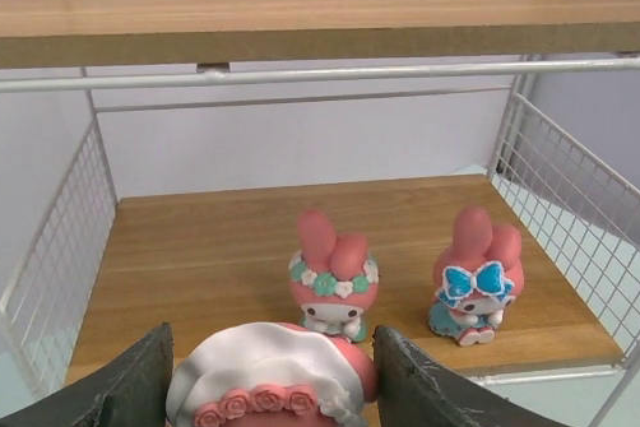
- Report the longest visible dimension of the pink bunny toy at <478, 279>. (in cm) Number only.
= 6.4
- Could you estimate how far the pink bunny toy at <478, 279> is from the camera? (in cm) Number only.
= 23.0
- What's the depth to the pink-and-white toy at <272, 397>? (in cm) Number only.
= 11.4
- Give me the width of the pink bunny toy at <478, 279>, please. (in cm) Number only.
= 4.1
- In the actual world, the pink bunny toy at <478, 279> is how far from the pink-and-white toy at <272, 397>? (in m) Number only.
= 0.152
